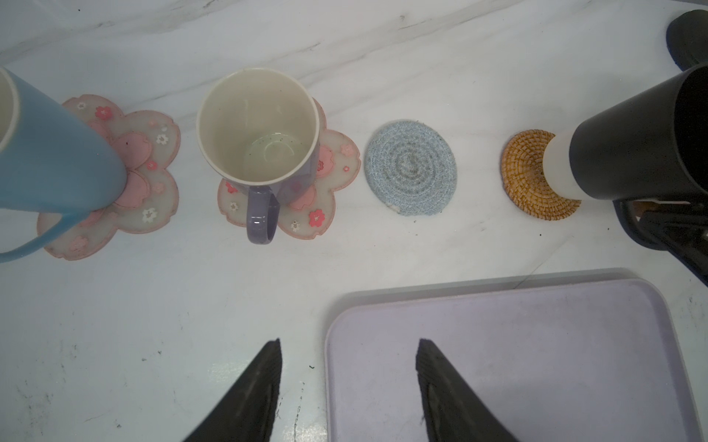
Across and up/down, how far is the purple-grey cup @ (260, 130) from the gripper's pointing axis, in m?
Left: 0.091 meters and up: 0.046 meters
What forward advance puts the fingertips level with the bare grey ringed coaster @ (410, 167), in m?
0.211 meters
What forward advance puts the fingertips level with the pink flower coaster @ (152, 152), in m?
0.191 meters
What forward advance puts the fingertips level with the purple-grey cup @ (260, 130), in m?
0.199 meters
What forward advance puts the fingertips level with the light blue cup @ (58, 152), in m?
0.108 meters
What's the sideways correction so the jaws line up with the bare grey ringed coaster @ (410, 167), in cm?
Right: 6.8 centimeters
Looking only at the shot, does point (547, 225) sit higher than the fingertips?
Yes
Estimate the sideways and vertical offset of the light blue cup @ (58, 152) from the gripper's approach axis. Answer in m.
Left: 0.201 meters and up: 0.047 meters
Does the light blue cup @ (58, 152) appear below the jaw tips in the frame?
No
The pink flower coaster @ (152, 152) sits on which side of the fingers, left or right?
Left
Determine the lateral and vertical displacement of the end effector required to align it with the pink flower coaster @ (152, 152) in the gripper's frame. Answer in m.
Left: 0.202 meters and up: 0.027 meters
